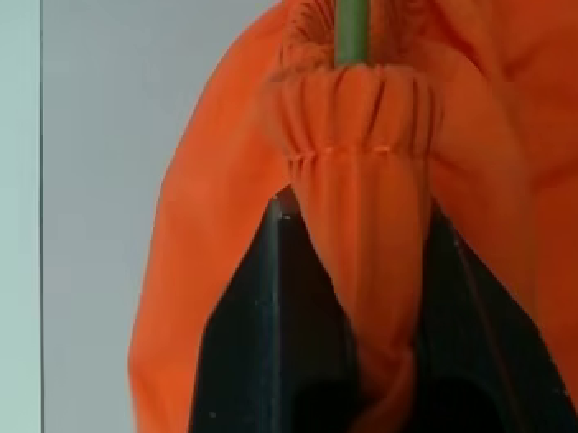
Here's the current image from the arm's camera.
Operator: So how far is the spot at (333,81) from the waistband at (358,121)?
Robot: 0.2 inches
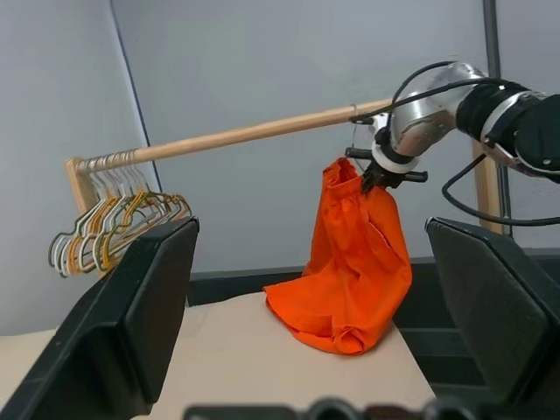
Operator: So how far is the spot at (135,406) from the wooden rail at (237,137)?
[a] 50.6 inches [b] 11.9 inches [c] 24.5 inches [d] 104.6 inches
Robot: c
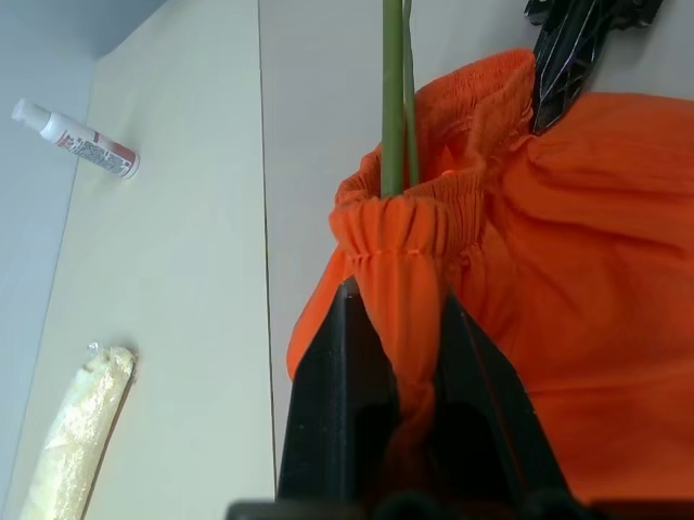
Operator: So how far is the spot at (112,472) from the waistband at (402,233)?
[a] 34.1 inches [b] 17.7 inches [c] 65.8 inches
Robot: b
